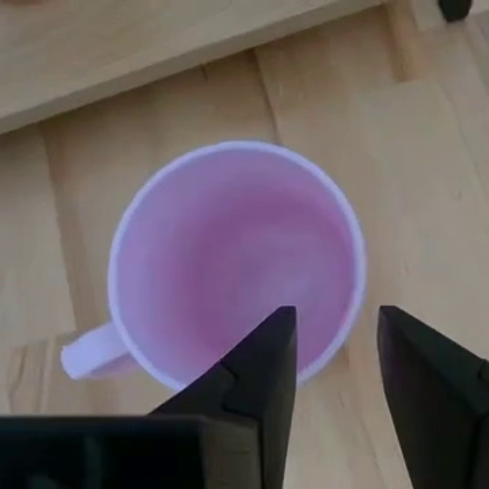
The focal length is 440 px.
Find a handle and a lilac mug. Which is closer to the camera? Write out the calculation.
Handle: at (95, 357), depth ≈ 15.8 cm
Lilac mug: at (238, 242), depth ≈ 21.4 cm
Comparison: 15.8 < 21.4
Closer to the camera: handle
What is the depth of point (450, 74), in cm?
24.1
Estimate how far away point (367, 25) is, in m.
0.25
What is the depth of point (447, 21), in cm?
24.7
